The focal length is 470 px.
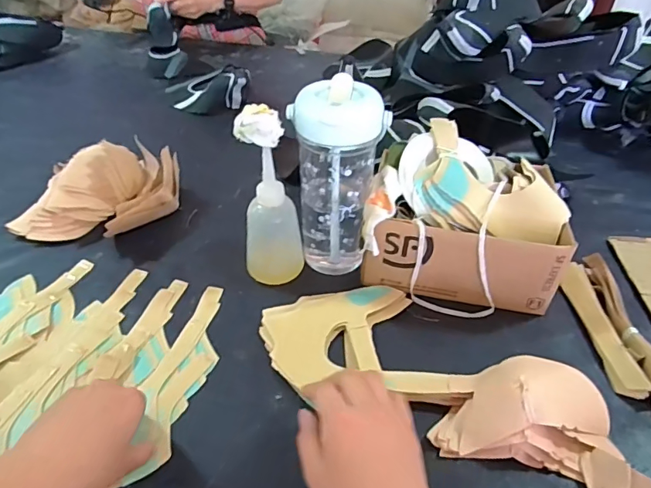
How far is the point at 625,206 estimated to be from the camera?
678 mm

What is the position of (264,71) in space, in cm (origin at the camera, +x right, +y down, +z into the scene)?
(-13.6, -38.8, 104.9)

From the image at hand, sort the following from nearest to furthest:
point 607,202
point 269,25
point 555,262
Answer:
point 555,262 < point 607,202 < point 269,25

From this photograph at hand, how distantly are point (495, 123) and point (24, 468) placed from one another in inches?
27.53

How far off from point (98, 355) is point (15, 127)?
61.8 centimetres

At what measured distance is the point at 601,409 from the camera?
40.9 centimetres

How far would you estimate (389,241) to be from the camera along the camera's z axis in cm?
49.4

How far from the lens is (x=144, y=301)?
522 millimetres

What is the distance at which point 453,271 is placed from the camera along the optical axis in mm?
493

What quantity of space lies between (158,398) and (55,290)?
0.207 m

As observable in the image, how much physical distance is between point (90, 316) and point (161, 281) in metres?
0.082

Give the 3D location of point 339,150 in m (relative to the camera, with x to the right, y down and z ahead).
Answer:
(0.014, -0.096, 0.481)

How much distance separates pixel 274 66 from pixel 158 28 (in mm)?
269

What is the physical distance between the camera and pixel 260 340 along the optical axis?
485mm

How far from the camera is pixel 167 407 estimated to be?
42.3 cm

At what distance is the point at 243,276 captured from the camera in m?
0.557

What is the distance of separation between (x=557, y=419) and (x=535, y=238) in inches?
7.22

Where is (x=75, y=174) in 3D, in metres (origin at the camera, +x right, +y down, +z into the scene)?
(-0.321, -0.090, 0.600)

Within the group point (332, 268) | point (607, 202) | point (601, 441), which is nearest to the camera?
point (601, 441)

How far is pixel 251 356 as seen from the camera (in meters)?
0.471

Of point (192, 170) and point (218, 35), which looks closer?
point (192, 170)

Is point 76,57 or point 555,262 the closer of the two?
point 555,262

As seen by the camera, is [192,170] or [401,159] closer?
[401,159]
